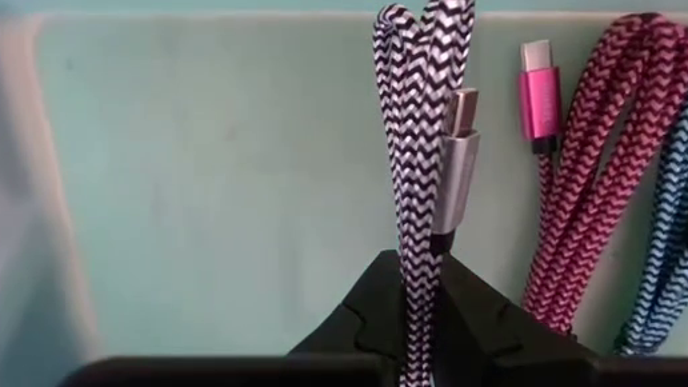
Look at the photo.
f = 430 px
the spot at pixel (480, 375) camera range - 60 millimeters
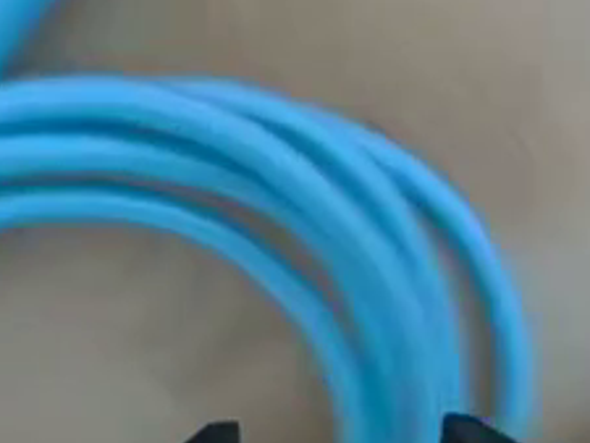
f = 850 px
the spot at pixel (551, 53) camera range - 156 millimeters
